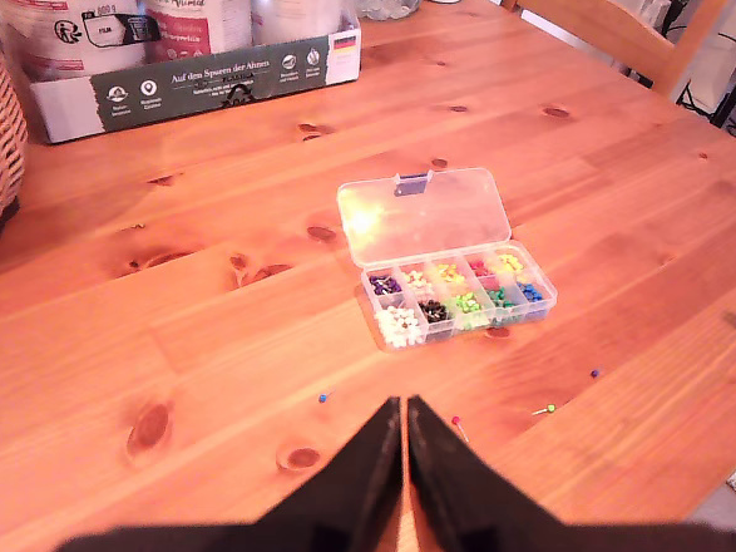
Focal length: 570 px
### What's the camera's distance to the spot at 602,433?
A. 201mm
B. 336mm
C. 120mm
B.

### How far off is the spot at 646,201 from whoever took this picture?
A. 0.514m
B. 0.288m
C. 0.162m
A.

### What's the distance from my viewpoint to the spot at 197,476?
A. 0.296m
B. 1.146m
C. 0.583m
A.

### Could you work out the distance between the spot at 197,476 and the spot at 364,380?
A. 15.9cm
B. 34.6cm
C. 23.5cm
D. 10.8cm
D.

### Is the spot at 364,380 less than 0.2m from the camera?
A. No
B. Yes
A.

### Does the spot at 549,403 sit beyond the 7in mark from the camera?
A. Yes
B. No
A.

